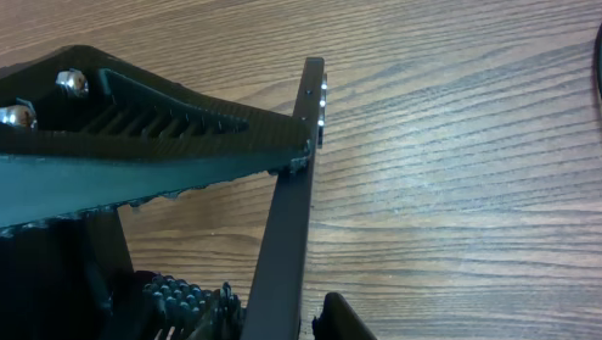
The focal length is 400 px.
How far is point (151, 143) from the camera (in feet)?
0.256

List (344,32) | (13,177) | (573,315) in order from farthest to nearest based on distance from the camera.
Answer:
(344,32)
(573,315)
(13,177)

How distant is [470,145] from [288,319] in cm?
26.4

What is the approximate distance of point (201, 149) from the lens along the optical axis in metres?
0.080

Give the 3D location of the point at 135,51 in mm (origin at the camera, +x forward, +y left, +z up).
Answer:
(377, 162, 115)

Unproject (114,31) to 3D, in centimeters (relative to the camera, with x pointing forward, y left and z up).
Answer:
(38.7, 18.8, 14.0)

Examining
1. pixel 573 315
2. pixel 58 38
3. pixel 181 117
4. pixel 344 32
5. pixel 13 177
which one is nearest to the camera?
pixel 13 177

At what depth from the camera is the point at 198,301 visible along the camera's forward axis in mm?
152

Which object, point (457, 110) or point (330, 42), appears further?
point (330, 42)

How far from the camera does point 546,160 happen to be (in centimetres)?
27.9

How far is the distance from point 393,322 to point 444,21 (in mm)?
231

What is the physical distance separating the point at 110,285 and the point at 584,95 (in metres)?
0.316

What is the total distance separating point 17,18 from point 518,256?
538 millimetres

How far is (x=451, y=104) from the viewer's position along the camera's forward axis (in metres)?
0.300

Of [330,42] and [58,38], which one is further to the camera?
[58,38]

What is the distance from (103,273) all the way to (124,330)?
2.2 centimetres

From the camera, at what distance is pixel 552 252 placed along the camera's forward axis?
270mm

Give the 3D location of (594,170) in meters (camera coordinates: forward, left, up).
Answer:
(0.272, -0.197, 0.000)

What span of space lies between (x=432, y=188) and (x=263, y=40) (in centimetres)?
18.9

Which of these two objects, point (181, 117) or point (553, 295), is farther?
point (553, 295)

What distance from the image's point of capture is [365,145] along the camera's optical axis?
1.018ft

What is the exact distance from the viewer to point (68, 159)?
71mm

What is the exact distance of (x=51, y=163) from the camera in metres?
0.070
